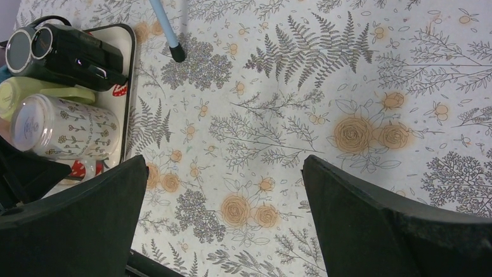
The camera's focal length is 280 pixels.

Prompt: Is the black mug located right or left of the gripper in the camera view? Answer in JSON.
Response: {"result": "left"}

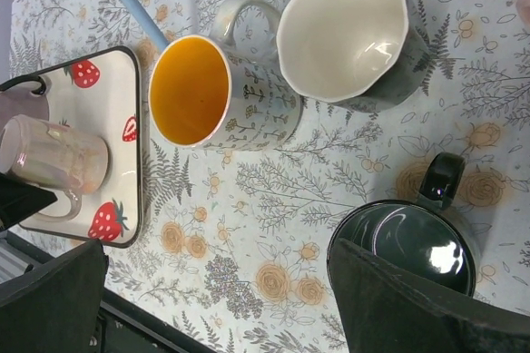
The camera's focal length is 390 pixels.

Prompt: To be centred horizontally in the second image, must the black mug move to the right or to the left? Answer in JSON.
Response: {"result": "left"}

